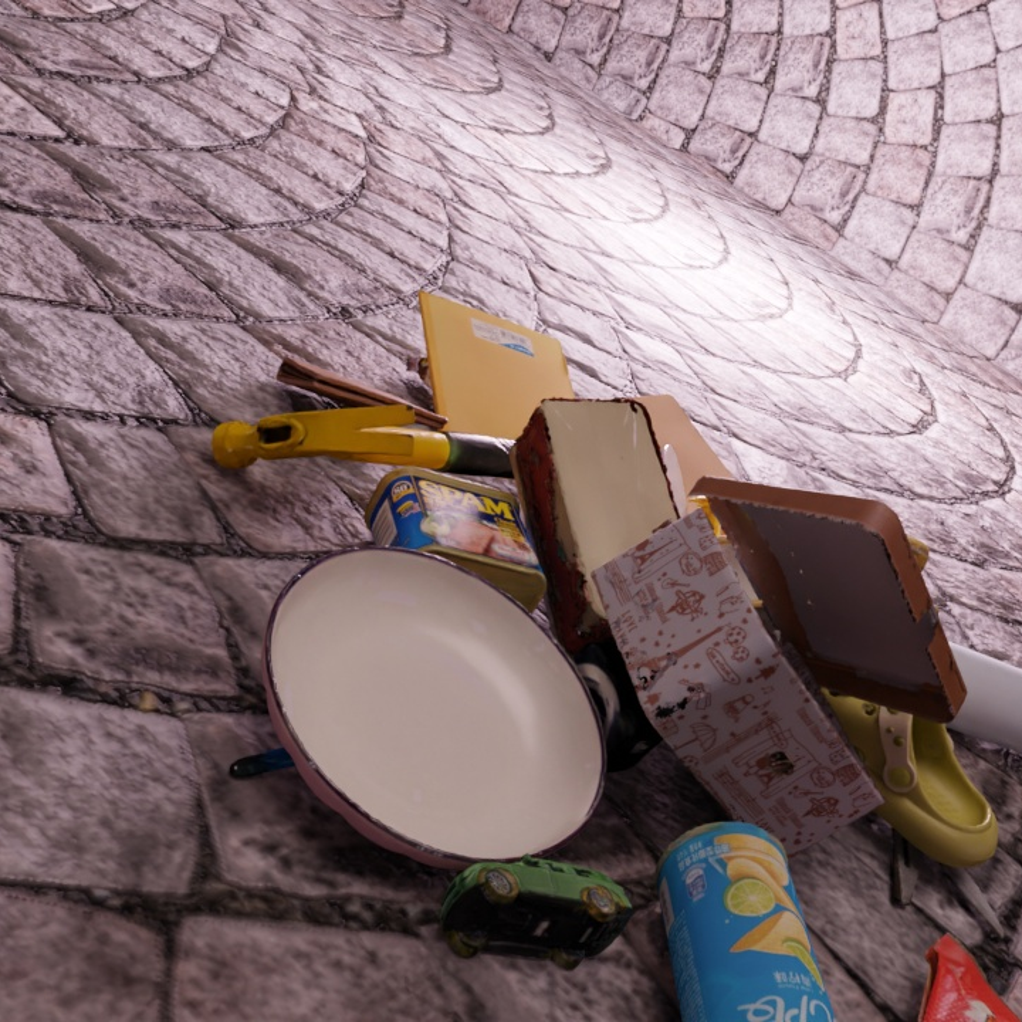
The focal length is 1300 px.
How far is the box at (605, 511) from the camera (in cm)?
85.2
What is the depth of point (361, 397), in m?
0.928
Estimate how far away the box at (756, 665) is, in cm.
74.5
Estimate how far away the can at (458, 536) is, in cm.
82.2
